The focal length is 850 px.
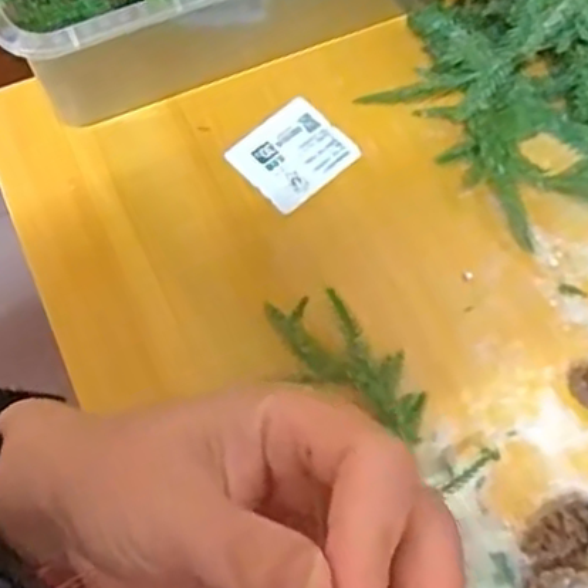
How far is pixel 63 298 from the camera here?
0.439 metres

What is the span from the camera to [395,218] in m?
0.456

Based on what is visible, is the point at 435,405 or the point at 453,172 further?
the point at 453,172

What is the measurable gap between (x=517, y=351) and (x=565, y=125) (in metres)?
0.136

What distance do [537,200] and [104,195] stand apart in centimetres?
22.8

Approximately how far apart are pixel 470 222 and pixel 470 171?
0.028 metres

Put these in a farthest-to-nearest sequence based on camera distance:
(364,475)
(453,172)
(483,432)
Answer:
(453,172)
(483,432)
(364,475)

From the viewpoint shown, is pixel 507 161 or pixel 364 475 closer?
pixel 364 475

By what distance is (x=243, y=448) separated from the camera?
0.724 feet

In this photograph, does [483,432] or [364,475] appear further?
[483,432]

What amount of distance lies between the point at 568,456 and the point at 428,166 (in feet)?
0.518

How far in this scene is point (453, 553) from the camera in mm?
199

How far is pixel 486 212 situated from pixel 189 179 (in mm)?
155

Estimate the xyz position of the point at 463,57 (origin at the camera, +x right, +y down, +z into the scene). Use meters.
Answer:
(0.089, -0.126, 0.461)

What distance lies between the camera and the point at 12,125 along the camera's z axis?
1.450 ft

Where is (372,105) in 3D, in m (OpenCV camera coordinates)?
(0.043, -0.106, 0.481)

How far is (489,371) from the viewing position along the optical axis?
43.2cm

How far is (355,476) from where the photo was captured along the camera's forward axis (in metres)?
0.196

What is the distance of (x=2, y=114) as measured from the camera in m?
0.443

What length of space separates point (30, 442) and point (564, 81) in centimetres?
33.7

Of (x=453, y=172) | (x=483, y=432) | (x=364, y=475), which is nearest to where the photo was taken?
(x=364, y=475)

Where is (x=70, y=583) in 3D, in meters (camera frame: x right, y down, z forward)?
(-0.109, 0.140, 0.418)

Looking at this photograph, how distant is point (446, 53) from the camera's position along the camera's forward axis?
46.4 centimetres
